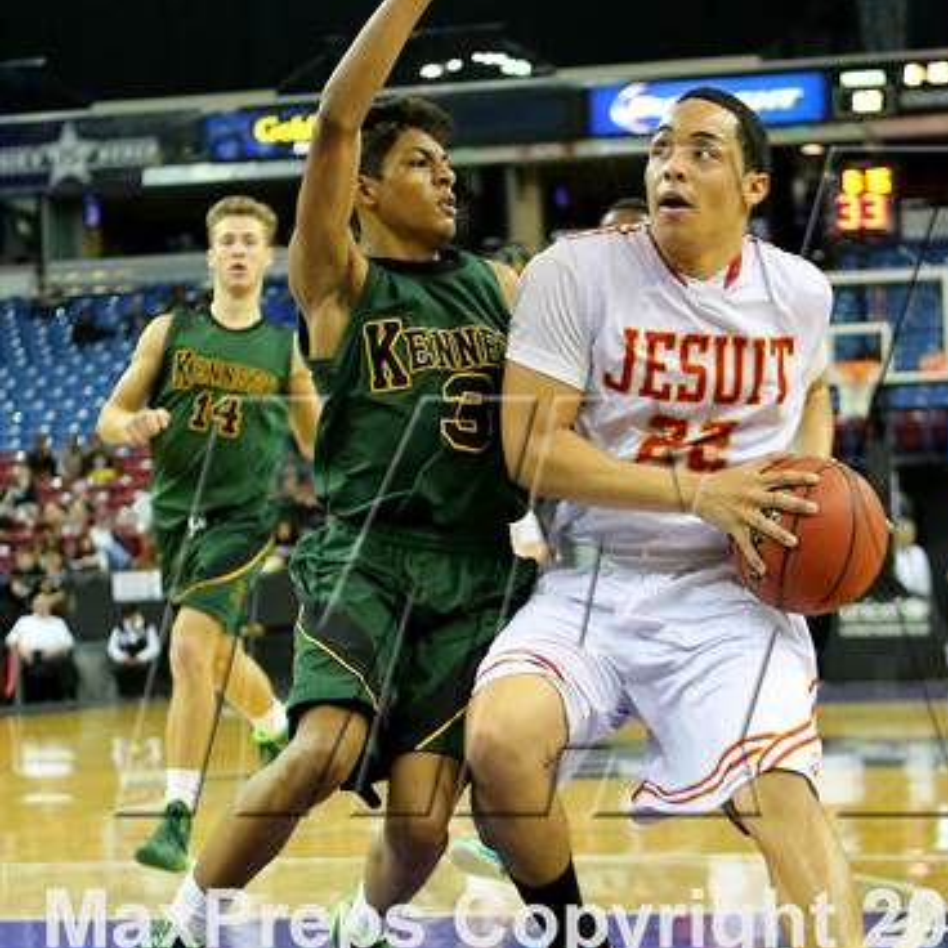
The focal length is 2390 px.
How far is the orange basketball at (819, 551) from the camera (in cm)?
439.5
